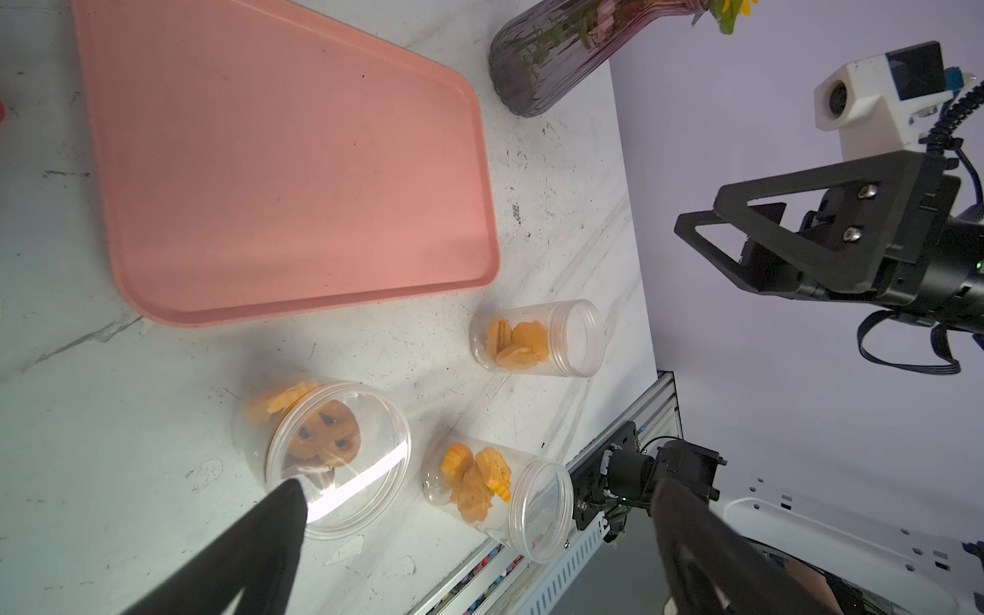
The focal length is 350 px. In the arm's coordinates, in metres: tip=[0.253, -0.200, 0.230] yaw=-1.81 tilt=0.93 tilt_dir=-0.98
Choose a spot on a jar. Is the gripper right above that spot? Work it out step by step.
Jar: pixel (504, 490)
Spot straight below the gripper: (349, 442)
Offset right in the picture ≈ 0.128 m
Offset up in the picture ≈ -0.052 m
Picture right, in the arm's axes = (cos(yaw), sin(yaw)) = (cos(-1.81), sin(-1.81)) = (-0.237, -0.972)
Picture up, in the arm's axes = (-sin(yaw), cos(yaw)) = (0.972, -0.237)
Move = offset right × picture right + offset up × picture up = 0.128 × (-0.237, -0.972) + (-0.052) × (0.972, -0.237) = (-0.081, -0.112) m
New position = tip + move = (0.253, -0.200) + (-0.081, -0.112) = (0.172, -0.312) m
Distance to move = √((-0.081)² + (-0.112)²) = 0.138 m
Lined up (within 0.02 m)? 0.138 ≥ 0.02, so no
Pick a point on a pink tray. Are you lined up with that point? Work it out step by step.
Pink tray: pixel (292, 163)
Spot straight below the gripper: (349, 442)
Offset right in the picture ≈ -0.014 m
Offset up in the picture ≈ 0.178 m
Picture right, in the arm's axes = (cos(yaw), sin(yaw)) = (cos(-1.81), sin(-1.81)) = (-0.237, -0.972)
Picture up, in the arm's axes = (-sin(yaw), cos(yaw)) = (0.972, -0.237)
Move = offset right × picture right + offset up × picture up = -0.014 × (-0.237, -0.972) + 0.178 × (0.972, -0.237) = (0.176, -0.029) m
New position = tip + move = (0.253, -0.200) + (0.176, -0.029) = (0.429, -0.229) m
Distance to move = √(0.176² + (-0.029)²) = 0.178 m
Lined up (within 0.02 m)? 0.178 ≥ 0.02, so no
